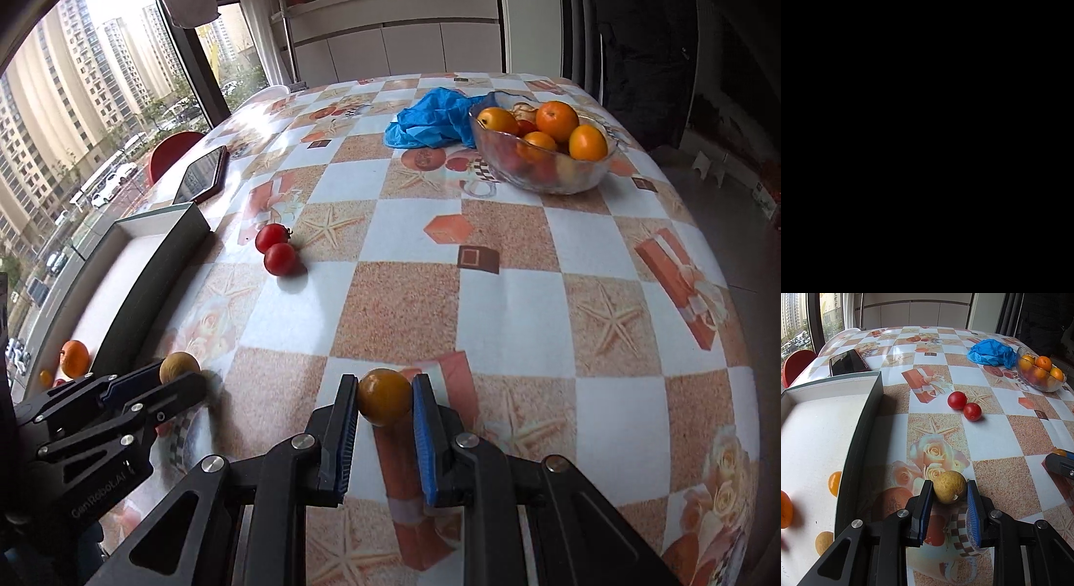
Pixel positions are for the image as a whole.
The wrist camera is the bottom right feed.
Q: Not the length, the width: how wide is the yellow-brown fruit near (949, 486)?
A: 2.5 cm
